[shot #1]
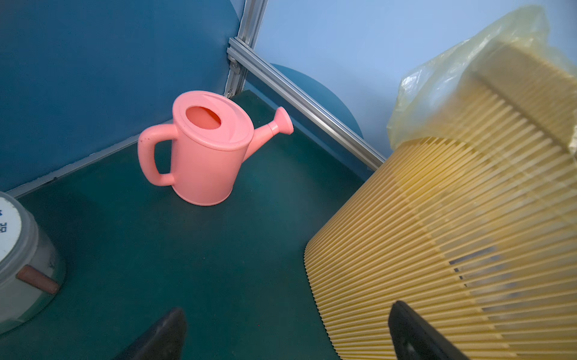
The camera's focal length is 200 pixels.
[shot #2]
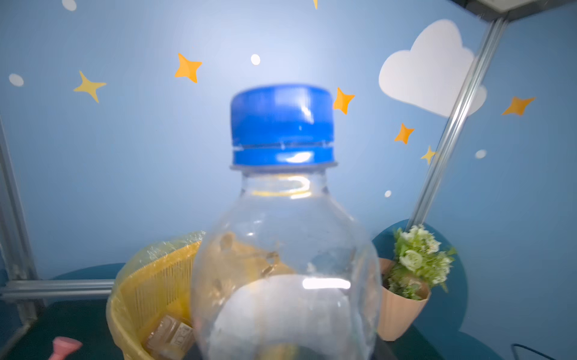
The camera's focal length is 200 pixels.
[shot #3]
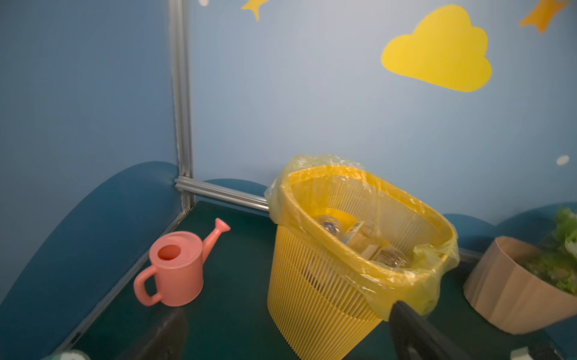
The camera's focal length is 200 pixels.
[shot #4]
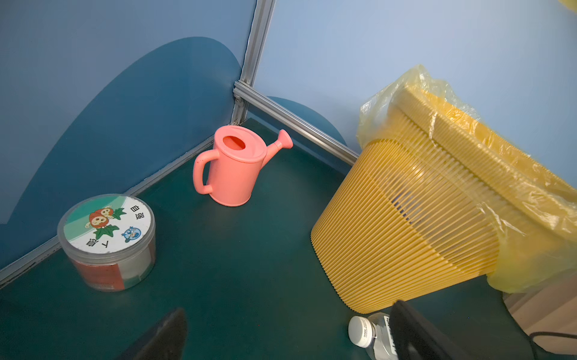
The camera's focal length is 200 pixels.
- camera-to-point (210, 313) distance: 11.1 inches
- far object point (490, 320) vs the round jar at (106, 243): point (490, 320)
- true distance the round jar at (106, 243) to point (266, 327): 8.9 inches
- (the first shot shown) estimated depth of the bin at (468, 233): 5.6 inches
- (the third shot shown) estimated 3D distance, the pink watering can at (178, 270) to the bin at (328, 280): 11.0 inches
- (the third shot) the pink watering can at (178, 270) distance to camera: 14.8 inches
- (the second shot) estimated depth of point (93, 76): 15.8 inches
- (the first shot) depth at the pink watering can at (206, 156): 9.3 inches
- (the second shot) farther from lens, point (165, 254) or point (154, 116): point (154, 116)
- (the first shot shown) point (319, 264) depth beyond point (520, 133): 7.1 inches
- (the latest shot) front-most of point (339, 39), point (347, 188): point (347, 188)
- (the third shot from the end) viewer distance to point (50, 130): 16.2 inches
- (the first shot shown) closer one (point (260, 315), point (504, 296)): point (504, 296)
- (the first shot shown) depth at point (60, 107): 9.5 inches
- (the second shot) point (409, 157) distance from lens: 26.9 inches
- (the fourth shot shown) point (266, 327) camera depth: 11.8 inches
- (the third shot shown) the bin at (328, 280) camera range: 10.5 inches
